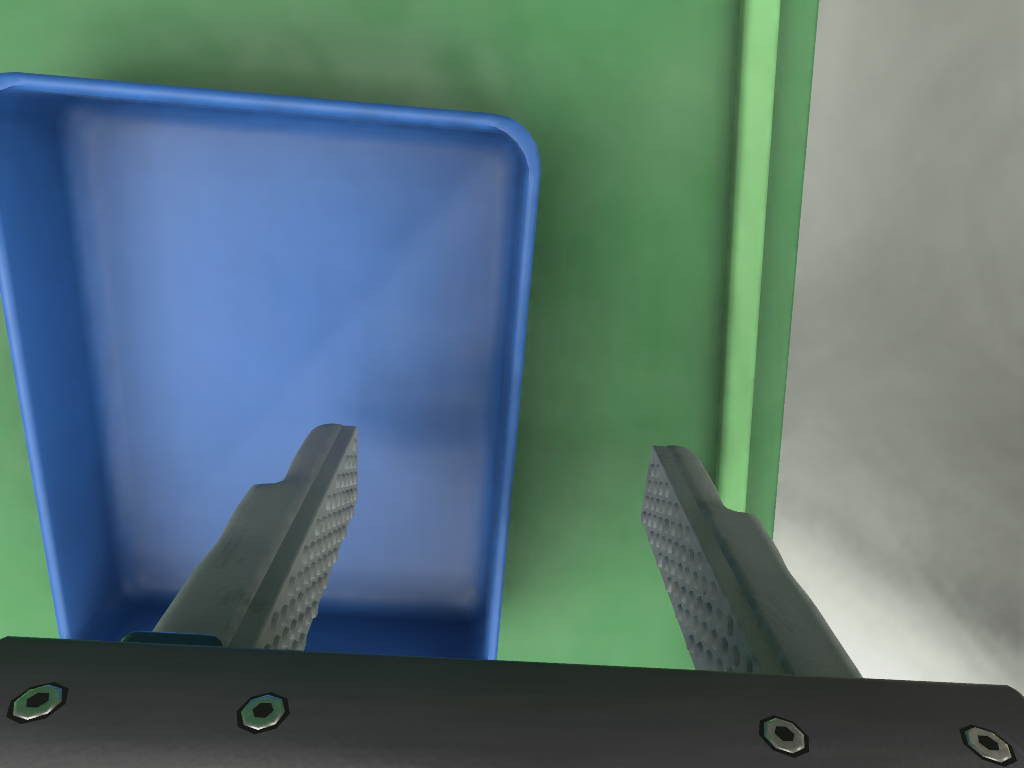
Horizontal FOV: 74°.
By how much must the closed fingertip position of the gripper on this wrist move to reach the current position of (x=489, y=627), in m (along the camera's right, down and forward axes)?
(-0.004, 0.040, 0.010)

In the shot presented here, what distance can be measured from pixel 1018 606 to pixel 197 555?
25.5 centimetres

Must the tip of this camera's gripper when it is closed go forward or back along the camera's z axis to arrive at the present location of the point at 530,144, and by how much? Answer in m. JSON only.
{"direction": "back", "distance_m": 0.029}

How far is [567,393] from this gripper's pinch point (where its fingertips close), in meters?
0.033

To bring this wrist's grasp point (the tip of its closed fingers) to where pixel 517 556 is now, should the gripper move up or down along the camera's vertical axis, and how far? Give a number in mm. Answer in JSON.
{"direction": "down", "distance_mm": 29}

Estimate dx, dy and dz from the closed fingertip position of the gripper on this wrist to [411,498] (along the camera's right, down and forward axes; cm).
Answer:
(-2.6, 1.1, 2.7)

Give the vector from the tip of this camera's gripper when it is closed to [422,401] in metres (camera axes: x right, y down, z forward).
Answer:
(-0.021, -0.016, 0.018)

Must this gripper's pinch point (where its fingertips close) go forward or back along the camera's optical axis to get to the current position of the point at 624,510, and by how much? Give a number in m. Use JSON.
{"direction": "forward", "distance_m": 0.033}

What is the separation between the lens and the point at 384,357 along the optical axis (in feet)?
0.577

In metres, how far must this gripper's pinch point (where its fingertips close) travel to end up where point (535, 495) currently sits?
0.034

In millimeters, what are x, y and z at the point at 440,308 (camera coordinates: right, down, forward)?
(-18, -19, 172)

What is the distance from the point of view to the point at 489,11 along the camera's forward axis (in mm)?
153

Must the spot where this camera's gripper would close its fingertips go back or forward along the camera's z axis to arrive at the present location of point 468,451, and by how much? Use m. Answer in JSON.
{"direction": "forward", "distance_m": 0.023}

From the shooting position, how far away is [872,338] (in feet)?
0.621

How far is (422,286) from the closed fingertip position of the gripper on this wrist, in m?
0.050

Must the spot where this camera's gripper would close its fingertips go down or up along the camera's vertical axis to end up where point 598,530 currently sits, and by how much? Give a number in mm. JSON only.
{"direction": "down", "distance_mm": 21}

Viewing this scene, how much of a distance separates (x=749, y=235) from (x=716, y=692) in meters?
0.120

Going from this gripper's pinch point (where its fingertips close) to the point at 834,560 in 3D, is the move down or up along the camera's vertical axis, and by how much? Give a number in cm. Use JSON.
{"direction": "down", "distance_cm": 3.4}

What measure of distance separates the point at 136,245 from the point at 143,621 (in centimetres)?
10.2

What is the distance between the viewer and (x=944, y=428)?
199 millimetres
